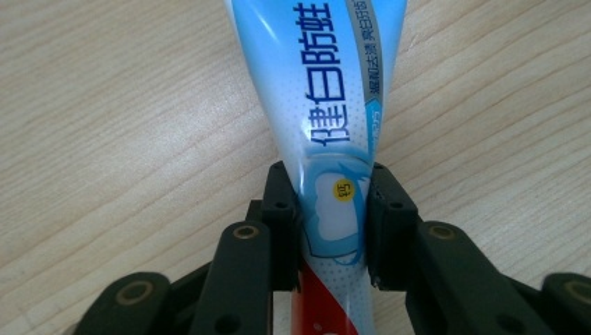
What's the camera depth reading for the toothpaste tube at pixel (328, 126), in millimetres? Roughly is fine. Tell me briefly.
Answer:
Looks like 79 mm.
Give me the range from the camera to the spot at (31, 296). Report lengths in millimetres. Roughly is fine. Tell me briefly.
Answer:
It's roughly 134 mm from the lens.
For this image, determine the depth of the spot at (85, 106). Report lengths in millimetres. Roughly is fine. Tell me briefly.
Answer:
That's 123 mm.
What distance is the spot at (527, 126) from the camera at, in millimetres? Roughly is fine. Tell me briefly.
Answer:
I'd say 116 mm.
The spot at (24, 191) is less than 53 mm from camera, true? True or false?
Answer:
False.
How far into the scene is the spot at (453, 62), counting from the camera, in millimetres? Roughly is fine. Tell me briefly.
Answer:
It's roughly 114 mm from the lens.
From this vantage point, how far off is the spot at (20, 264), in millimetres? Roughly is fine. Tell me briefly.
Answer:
Approximately 133 mm.
